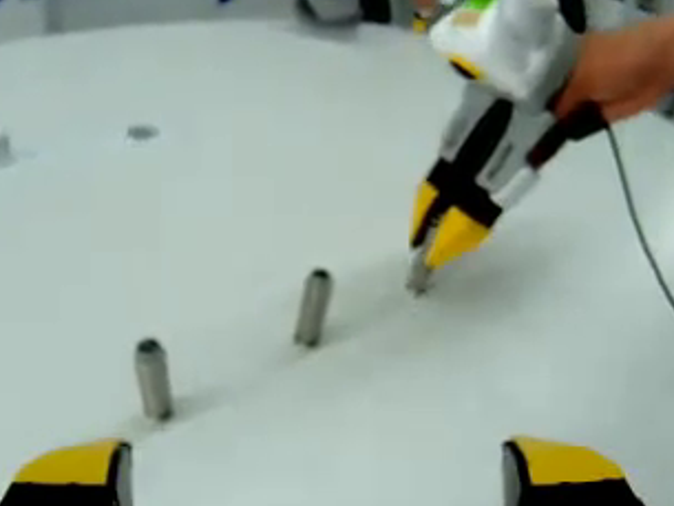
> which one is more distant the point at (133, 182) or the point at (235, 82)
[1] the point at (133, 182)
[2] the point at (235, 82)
[2]
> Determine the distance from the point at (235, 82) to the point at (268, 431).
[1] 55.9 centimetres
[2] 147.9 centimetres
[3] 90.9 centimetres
[1]
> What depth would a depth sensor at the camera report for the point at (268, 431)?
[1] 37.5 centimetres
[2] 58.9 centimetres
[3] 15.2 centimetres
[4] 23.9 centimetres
[4]
